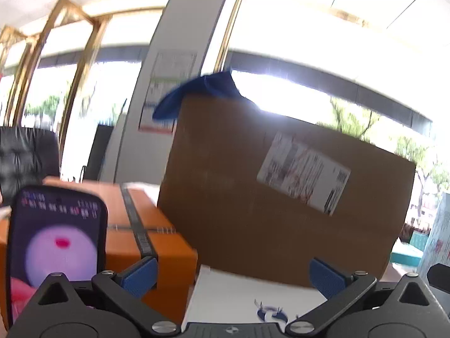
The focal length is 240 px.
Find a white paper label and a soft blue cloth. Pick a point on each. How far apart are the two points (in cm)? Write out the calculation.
White paper label: at (304, 177), depth ~ 34.3 cm
Soft blue cloth: at (197, 92), depth ~ 33.2 cm
Gap across the image ~ 20.9 cm
Depth gap = 34.3 - 33.2 = 1.1 cm
Straight-line distance = sqrt(gap across the image**2 + depth gap**2) = sqrt(20.9**2 + 1.1**2) = 20.9 cm
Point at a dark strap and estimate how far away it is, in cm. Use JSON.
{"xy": [144, 230], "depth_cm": 23.6}
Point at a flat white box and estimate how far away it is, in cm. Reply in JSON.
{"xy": [247, 290], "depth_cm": 34.5}
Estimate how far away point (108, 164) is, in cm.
187.2
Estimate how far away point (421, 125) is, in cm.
307.0
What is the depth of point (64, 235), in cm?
14.0
